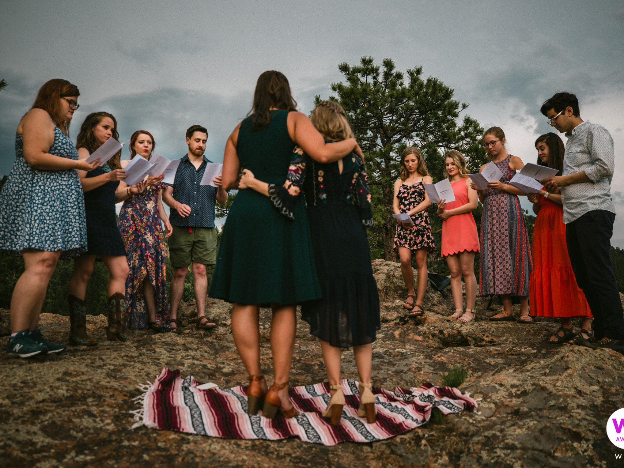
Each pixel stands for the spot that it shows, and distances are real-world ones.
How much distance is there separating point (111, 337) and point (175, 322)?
0.95 m

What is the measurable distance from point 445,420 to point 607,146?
240cm

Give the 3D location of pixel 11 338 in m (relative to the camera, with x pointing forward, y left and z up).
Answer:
(2.60, 1.92, -0.66)

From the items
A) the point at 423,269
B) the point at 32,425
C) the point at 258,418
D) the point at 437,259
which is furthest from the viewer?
the point at 437,259

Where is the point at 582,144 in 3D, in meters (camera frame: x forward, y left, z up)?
(3.29, -2.12, 0.70)

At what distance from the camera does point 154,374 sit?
2.75 metres

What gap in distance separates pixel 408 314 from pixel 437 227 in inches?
292

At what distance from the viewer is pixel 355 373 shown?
11.0ft

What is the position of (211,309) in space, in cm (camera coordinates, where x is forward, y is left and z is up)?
(533, 130, -97)

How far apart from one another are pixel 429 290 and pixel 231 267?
14.9 feet

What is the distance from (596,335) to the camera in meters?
3.17

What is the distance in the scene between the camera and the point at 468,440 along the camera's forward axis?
208 cm

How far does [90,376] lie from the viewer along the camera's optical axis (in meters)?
2.42

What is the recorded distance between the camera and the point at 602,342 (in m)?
3.03

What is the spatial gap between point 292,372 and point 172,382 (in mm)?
1003

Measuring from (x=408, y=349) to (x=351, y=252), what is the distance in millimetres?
1893

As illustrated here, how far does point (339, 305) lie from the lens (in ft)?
7.42

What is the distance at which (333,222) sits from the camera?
2342mm

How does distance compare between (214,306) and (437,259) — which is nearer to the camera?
(214,306)

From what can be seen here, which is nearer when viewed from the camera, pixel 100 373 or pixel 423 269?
pixel 100 373

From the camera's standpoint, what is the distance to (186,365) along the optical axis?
3.14 meters

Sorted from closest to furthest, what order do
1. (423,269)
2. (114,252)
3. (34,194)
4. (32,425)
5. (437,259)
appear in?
(32,425) < (34,194) < (114,252) < (423,269) < (437,259)

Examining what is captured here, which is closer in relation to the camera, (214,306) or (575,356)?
(575,356)
